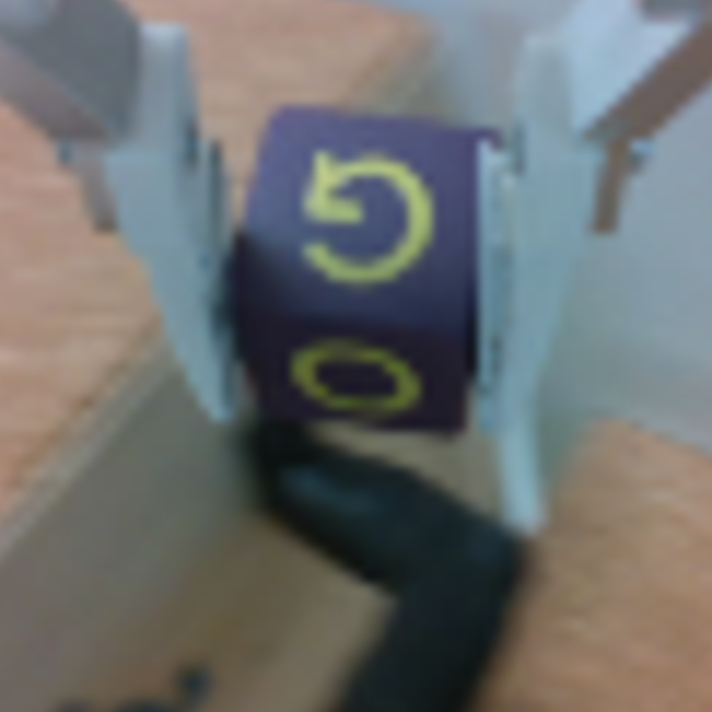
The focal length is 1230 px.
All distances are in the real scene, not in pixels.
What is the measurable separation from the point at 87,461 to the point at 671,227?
22.5 cm

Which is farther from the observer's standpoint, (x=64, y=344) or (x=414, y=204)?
(x=64, y=344)

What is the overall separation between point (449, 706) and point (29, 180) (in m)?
0.173

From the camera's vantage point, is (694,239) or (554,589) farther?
(554,589)

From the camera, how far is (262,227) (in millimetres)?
189

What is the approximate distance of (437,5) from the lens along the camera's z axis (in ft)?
1.185

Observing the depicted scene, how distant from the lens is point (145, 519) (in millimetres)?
301

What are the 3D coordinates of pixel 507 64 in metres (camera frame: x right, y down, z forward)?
(0.045, -0.087, 0.364)

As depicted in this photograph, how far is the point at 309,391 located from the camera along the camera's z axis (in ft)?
0.673

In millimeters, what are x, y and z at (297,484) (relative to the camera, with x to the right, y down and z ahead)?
(-15, 34, 325)

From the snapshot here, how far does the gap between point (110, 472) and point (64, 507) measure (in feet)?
0.049

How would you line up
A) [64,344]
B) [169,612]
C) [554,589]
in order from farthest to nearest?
[554,589] → [169,612] → [64,344]

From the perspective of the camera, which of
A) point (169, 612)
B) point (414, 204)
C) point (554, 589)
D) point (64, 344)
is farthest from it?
point (554, 589)

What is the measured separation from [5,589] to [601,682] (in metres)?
0.245

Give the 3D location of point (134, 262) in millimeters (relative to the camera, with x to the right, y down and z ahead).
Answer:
(-54, -23, 301)

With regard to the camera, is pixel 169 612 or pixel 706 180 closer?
pixel 169 612

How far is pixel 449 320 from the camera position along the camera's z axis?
18.6 centimetres

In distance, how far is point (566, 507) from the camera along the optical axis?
0.486 m

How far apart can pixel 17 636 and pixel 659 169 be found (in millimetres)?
244

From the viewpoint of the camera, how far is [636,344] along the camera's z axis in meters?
0.463

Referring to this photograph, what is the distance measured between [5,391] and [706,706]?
273 mm

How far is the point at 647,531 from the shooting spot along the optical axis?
1.553 ft

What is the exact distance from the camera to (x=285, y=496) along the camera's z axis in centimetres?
32.7
